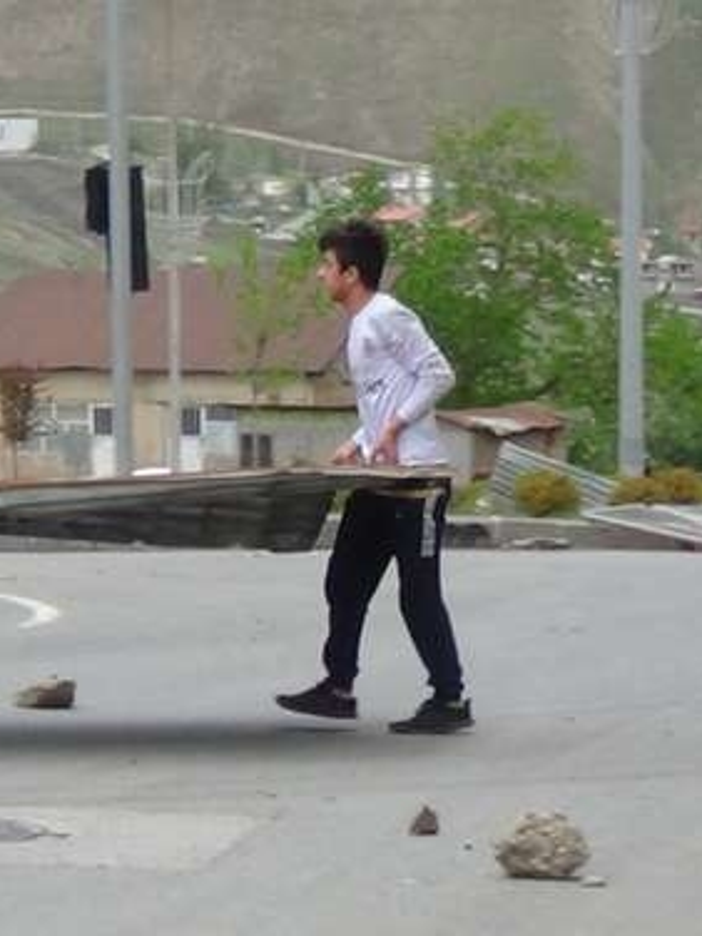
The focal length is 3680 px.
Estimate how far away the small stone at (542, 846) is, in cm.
948.4
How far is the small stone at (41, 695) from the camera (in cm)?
1379.7
